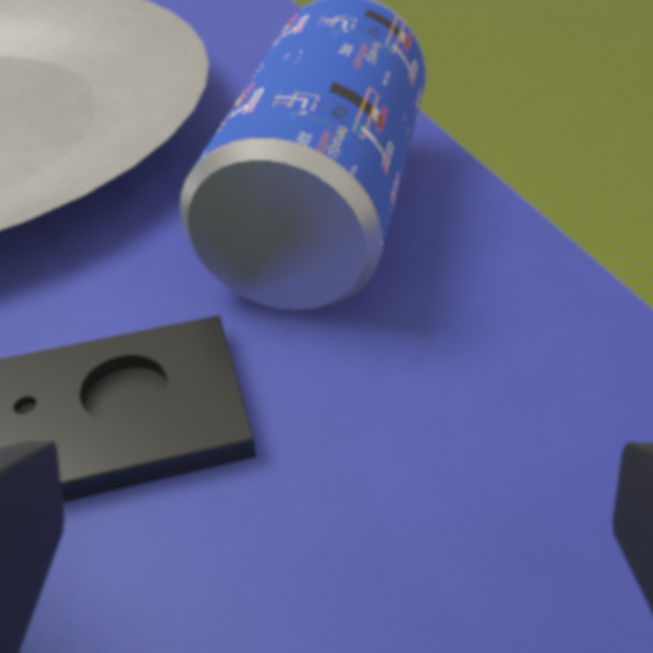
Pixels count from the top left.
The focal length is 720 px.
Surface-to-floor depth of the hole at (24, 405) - 0.004 m
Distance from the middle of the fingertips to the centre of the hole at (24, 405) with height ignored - 0.118 m
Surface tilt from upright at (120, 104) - 74°
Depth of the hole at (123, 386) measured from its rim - 0.006 m
